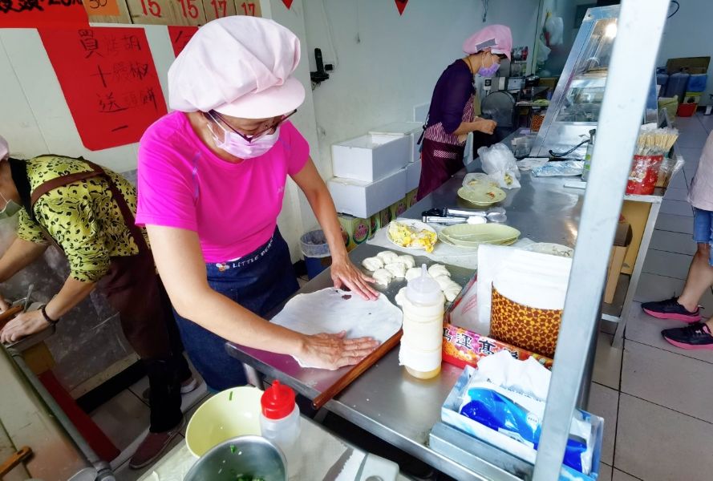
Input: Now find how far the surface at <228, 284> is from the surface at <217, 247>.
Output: 11.9 centimetres
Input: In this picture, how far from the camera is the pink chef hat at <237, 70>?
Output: 88.2 centimetres
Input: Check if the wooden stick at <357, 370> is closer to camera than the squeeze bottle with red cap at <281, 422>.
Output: no
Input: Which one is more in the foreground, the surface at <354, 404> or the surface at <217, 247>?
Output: the surface at <354, 404>
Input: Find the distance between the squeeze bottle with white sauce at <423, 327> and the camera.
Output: 83.5 centimetres
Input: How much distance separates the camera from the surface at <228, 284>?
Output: 124.8 centimetres
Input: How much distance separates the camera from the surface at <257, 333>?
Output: 93.7 centimetres
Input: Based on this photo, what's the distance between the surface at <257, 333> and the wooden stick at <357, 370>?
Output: 21.7 centimetres
